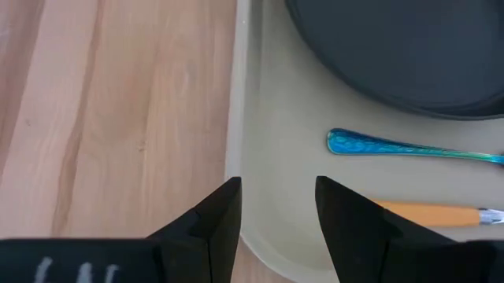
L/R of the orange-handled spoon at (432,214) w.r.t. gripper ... right
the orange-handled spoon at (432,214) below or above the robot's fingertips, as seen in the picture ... below
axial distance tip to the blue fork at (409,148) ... 84 millimetres
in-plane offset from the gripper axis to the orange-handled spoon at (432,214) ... 116 millimetres to the right, 54 millimetres down
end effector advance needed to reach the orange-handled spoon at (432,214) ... 52 millimetres
